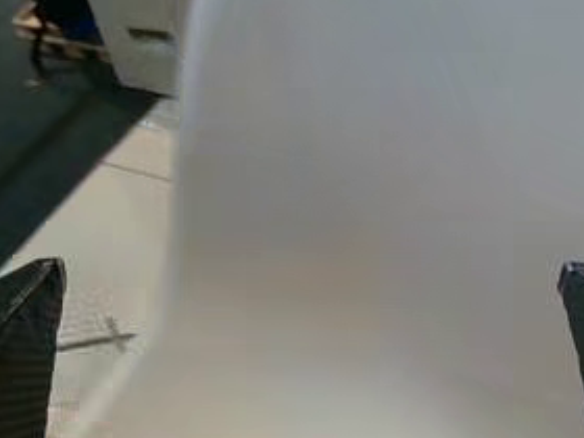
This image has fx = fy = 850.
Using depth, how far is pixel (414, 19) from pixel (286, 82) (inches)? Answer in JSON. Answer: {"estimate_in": 2.6}
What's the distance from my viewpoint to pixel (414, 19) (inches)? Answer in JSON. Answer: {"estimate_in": 12.3}
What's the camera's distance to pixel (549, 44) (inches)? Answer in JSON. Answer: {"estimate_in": 11.4}
